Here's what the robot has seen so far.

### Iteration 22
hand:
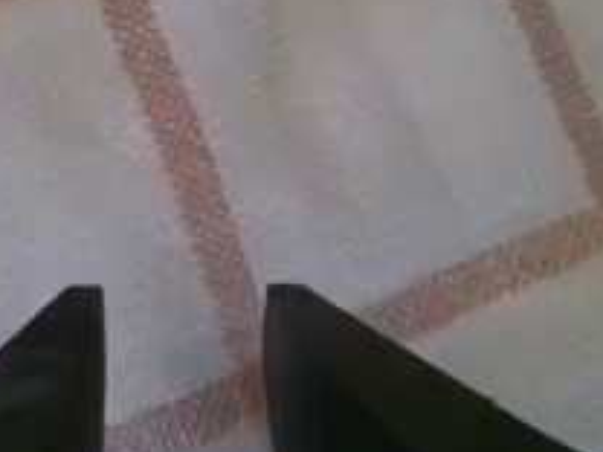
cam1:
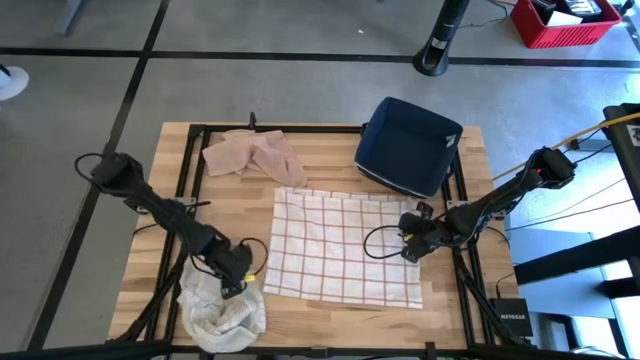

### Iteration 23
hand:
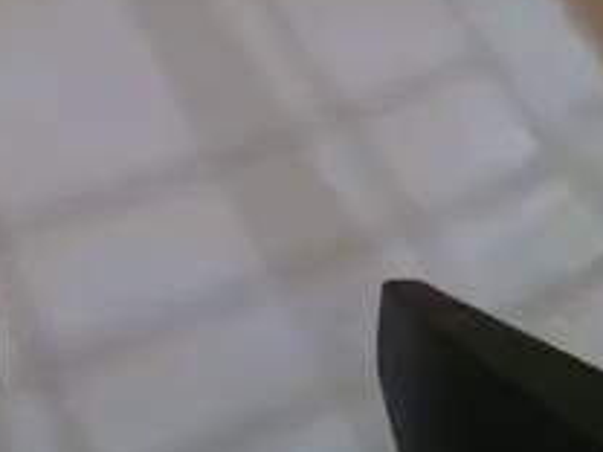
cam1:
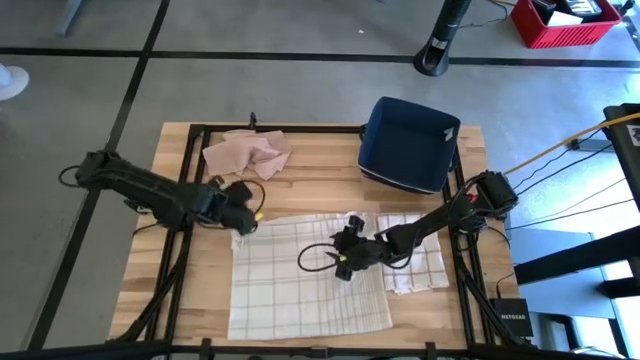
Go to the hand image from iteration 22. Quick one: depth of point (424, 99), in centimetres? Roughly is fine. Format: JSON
{"answer_cm": 15}

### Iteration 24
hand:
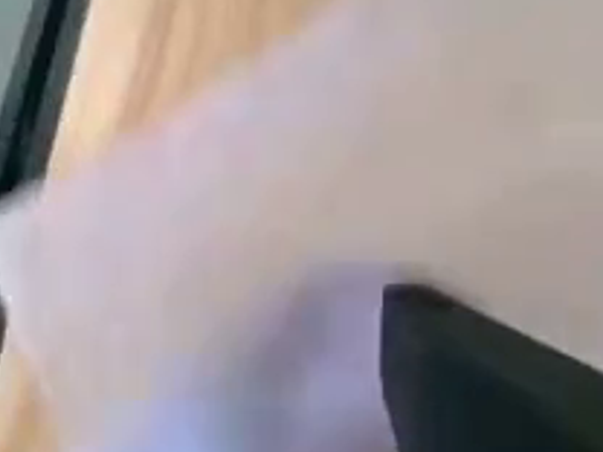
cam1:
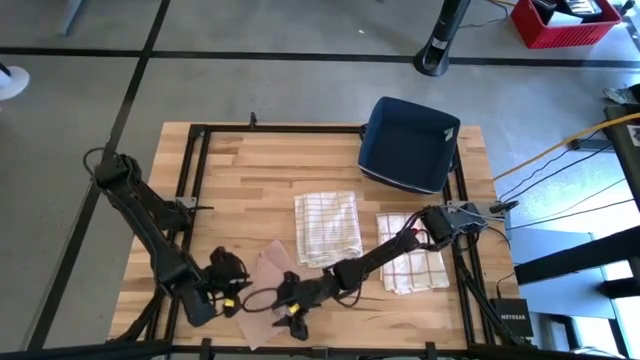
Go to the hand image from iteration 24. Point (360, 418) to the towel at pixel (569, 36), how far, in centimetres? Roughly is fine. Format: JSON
{"answer_cm": 9}
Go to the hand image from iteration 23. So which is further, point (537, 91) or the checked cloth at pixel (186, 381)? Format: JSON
{"answer": "point (537, 91)"}
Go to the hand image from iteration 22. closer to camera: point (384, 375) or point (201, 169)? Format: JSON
{"answer": "point (384, 375)"}
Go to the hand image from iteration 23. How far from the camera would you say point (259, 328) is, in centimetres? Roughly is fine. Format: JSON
{"answer_cm": 17}
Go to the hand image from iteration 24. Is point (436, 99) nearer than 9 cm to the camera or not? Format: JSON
{"answer": false}
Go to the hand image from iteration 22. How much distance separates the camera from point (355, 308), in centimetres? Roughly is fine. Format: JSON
{"answer_cm": 14}
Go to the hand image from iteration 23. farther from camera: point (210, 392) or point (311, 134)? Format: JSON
{"answer": "point (311, 134)"}
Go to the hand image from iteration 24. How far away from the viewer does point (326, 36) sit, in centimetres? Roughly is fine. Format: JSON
{"answer_cm": 21}
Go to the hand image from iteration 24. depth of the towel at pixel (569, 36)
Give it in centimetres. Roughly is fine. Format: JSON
{"answer_cm": 20}
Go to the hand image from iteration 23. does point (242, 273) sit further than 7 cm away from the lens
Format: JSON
{"answer": true}
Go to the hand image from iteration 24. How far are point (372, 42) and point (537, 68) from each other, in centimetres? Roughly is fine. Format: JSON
{"answer_cm": 3}
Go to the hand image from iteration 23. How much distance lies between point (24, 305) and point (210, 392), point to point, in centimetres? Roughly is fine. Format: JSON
{"answer_cm": 3}
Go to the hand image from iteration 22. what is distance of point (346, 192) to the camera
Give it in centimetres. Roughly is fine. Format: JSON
{"answer_cm": 14}
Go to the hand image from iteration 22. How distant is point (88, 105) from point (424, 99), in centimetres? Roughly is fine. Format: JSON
{"answer_cm": 5}
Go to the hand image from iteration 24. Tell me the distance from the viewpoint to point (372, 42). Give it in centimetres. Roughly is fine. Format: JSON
{"answer_cm": 21}
